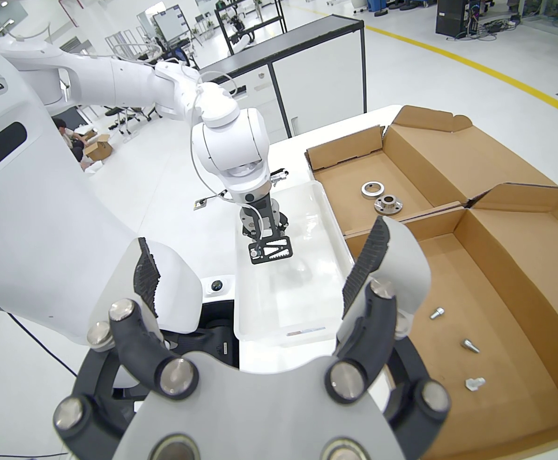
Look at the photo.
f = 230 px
Query: What's the camera's distance to the point at (177, 16)?
(1) 7.67 m
(2) 3.75 m
(3) 15.72 m
Result: 2
Query: Estimate depth: the point at (159, 249).
(1) 0.23 m
(2) 0.11 m
(3) 0.46 m
(4) 0.93 m
Result: 3
Query: Estimate, in the real 3D scene, the distance from the point at (137, 204) to the point at (202, 220).
(1) 0.51 m
(2) 1.10 m
Result: 2
Query: Is it more than 7 m from the camera to the point at (439, 10)?
(1) Yes
(2) No
Result: 2
Query: I'd like to know which is nearer the camera: the point at (137, 204) or the point at (226, 246).
(1) the point at (137, 204)
(2) the point at (226, 246)
Result: 2
Query: Estimate, in the real 3D scene, the distance from the point at (439, 10) to the point at (138, 264).
(1) 6.77 m
(2) 4.56 m
Result: 2
